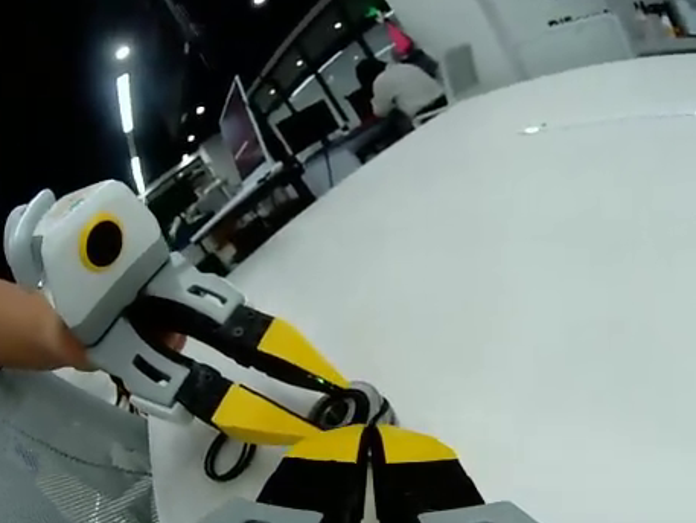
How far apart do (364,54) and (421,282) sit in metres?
3.61

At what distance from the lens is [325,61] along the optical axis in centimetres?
332.5

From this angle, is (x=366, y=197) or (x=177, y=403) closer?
(x=177, y=403)

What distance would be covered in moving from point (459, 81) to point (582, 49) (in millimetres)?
1030

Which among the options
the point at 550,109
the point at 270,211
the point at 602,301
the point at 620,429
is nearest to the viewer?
the point at 620,429

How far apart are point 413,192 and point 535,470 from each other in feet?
1.17

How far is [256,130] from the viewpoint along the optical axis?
2.086ft

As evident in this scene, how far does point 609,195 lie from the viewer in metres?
0.17

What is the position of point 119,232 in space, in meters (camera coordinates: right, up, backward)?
(-0.109, 0.014, -0.125)

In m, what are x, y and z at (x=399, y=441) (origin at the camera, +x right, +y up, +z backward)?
(0.015, -0.055, -0.086)

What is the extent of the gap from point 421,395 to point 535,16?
8.219ft

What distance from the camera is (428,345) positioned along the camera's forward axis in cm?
17.1

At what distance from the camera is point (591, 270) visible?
13.9 cm

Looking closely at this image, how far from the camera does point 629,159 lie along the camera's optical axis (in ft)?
0.62

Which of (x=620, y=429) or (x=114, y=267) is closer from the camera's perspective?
(x=620, y=429)

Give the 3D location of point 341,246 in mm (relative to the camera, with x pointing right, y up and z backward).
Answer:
(-7, 18, -378)

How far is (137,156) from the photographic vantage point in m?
3.31

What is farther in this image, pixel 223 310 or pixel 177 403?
pixel 223 310

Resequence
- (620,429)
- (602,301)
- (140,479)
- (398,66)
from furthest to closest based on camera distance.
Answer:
(398,66)
(140,479)
(602,301)
(620,429)

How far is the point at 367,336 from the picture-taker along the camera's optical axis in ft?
0.69

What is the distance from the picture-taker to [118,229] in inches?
4.86

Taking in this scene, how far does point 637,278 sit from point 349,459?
6.19 inches

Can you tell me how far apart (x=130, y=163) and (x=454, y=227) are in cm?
458.8
